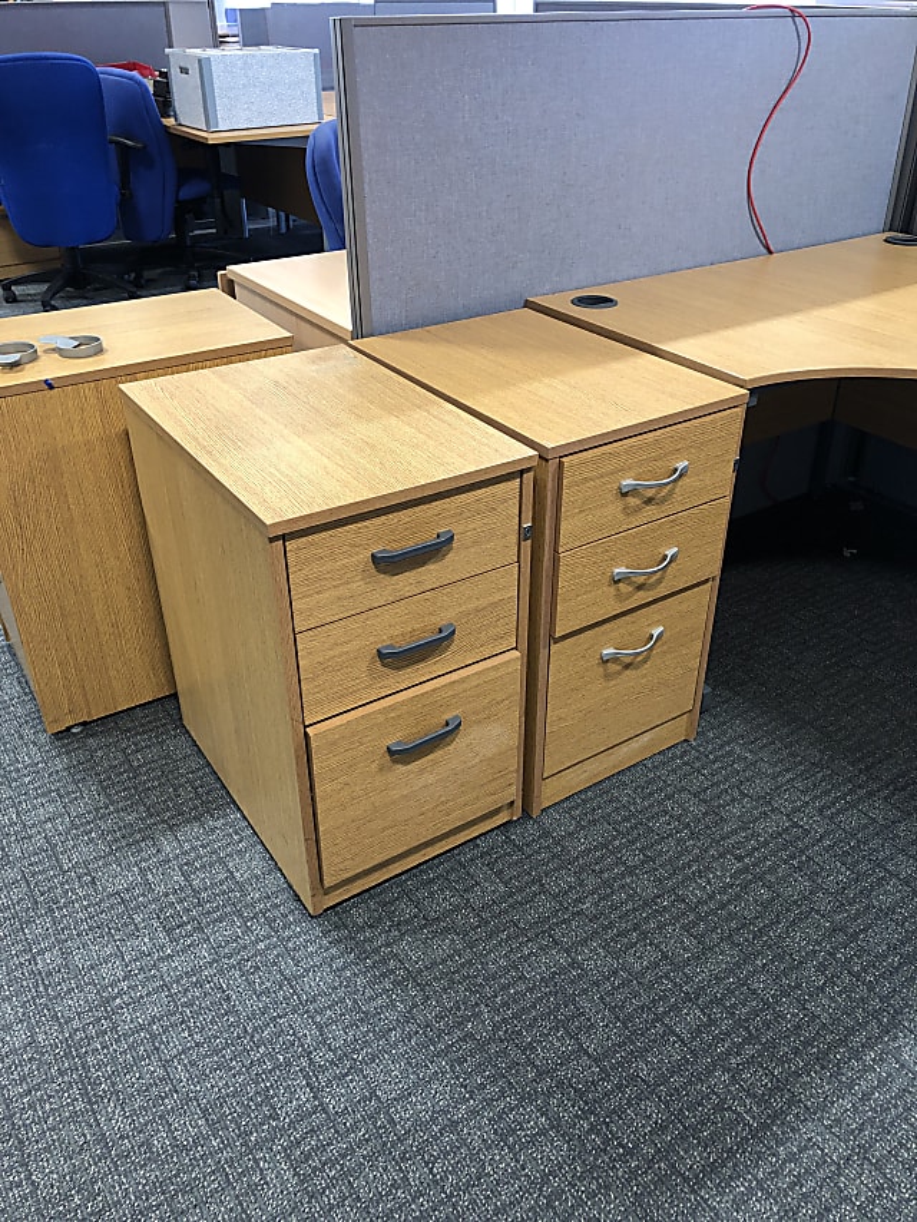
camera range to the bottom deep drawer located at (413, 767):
222 centimetres
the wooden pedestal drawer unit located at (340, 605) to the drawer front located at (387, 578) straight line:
8 centimetres
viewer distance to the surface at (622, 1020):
212 centimetres
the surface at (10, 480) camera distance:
239 centimetres
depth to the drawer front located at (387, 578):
205 centimetres
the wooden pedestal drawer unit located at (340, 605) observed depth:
203 centimetres
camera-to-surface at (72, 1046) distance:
209 centimetres
